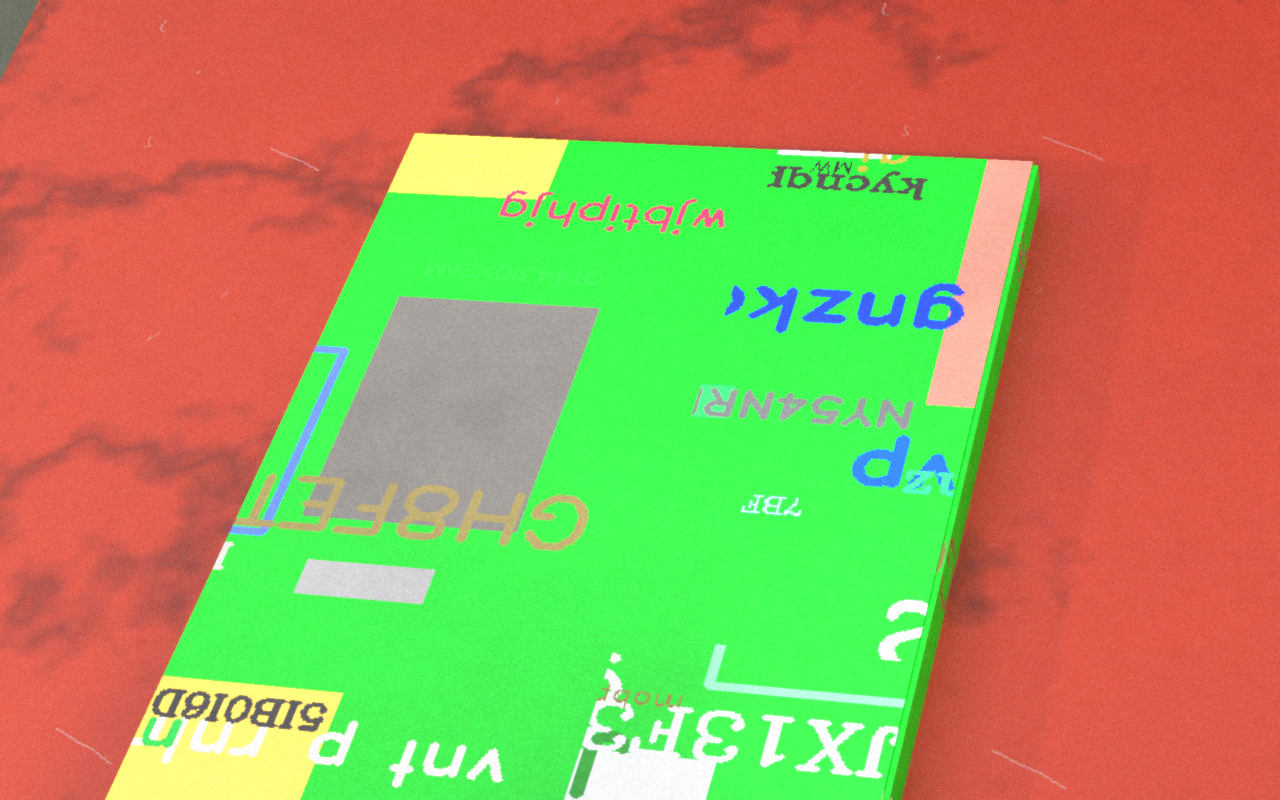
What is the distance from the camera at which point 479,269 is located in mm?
611

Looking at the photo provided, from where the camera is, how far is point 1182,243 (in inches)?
23.78

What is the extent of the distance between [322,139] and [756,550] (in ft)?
0.565

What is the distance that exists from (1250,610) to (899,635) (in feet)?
0.200

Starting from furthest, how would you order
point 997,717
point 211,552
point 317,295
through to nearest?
point 317,295
point 211,552
point 997,717

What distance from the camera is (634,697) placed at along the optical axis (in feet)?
1.712

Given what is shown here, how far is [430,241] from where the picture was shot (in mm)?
620

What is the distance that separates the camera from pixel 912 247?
599mm

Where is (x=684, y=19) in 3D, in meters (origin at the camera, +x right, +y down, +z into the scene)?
(0.010, -0.083, 0.681)

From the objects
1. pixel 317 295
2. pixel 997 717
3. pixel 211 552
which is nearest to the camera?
pixel 997 717

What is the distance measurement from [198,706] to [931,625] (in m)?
0.126

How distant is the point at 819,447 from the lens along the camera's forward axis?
0.561m

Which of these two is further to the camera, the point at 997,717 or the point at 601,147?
the point at 601,147

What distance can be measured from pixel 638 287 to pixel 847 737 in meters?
0.125

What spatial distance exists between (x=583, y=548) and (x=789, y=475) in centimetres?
4.0

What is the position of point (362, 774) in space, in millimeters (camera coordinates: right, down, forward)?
(-46, 62, 517)

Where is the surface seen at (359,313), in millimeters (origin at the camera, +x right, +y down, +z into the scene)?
(-55, -17, 606)

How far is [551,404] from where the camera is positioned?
57.9 cm

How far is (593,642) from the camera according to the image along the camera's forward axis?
20.97 inches

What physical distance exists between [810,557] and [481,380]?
0.267ft

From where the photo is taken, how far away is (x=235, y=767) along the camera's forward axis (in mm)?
522

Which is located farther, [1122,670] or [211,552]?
[211,552]
